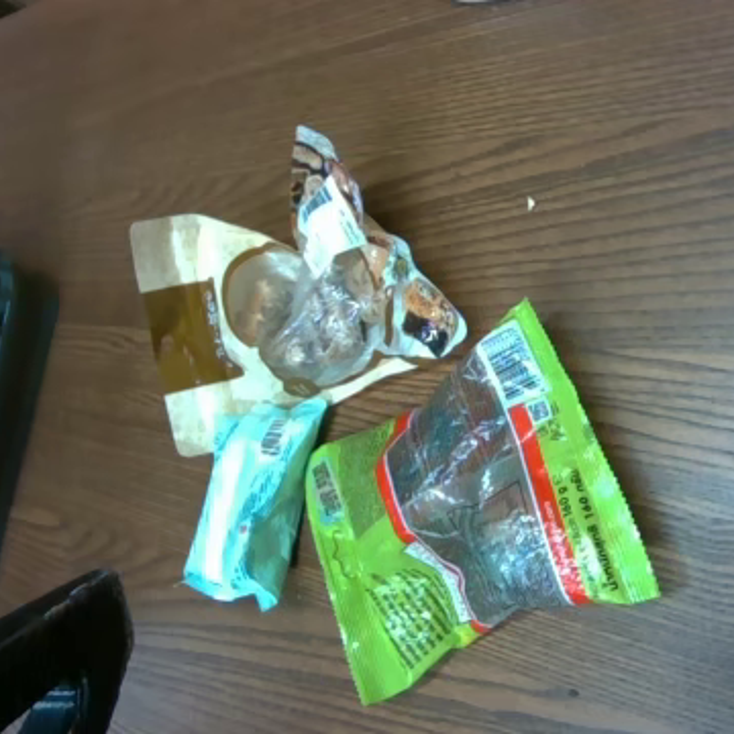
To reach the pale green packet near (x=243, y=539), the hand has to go left.
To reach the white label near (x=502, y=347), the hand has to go right.
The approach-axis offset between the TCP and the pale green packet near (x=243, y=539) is 23cm.
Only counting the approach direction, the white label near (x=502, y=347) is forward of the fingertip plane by 23cm.
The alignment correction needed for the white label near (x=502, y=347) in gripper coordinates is 3cm to the right and 6cm down.
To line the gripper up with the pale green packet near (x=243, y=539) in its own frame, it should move 12cm to the left and 18cm down.
